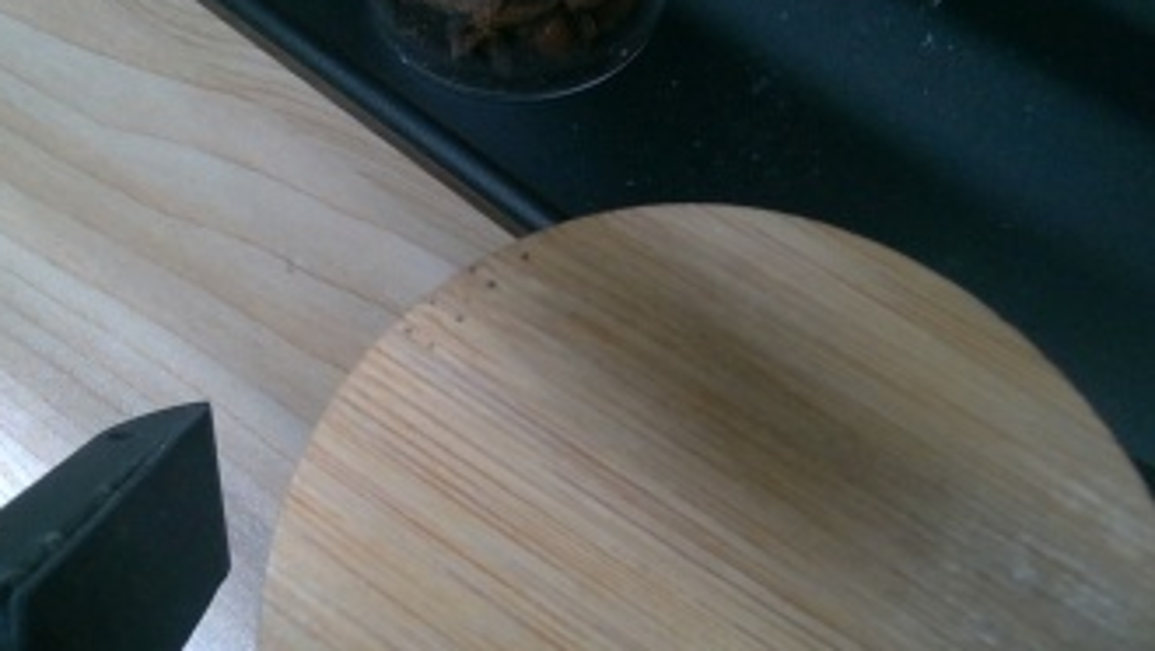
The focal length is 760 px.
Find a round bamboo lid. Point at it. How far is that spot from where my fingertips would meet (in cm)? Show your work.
Where the fingertips would meet: pixel (559, 418), depth: about 11.2 cm
Round bamboo lid: pixel (740, 516), depth: about 5.7 cm
Ahead = object depth - fingertip depth = 5.7 - 11.2 = -5.5 cm
Right of the fingertips: about 0.9 cm
Down from the fingertips: about 0.4 cm
Distance = sqrt(ahead^2 + right^2 + down^2) = sqrt((-5.5)^2 + 0.9^2 + 0.4^2) = 5.6 cm
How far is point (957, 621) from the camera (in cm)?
5.4
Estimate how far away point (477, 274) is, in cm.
6.3
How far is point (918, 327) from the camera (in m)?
0.062
